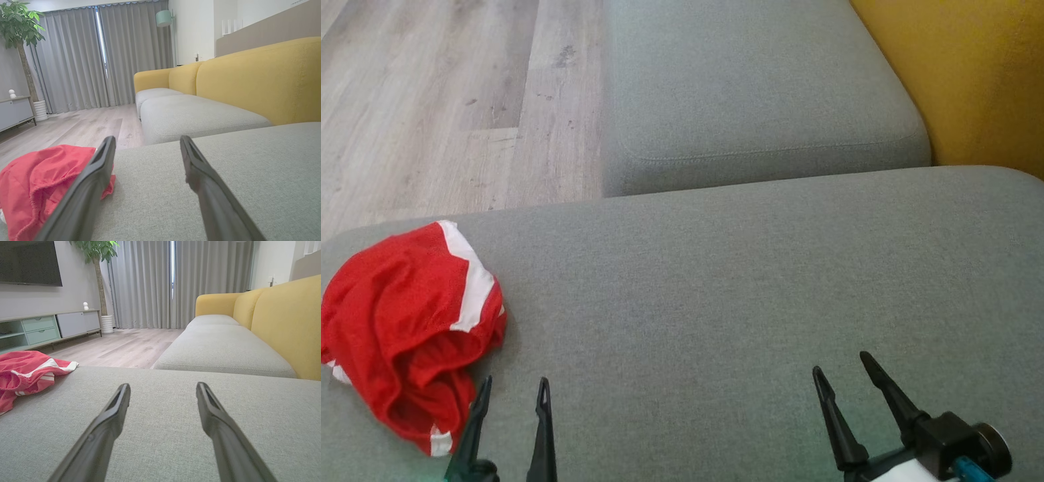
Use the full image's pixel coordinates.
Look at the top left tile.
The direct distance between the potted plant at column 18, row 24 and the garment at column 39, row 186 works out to 3.42 m.
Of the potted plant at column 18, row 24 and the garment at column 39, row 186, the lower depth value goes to the garment.
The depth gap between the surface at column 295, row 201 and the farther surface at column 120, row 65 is 3.40 m.
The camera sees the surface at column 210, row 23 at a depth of 1.94 m.
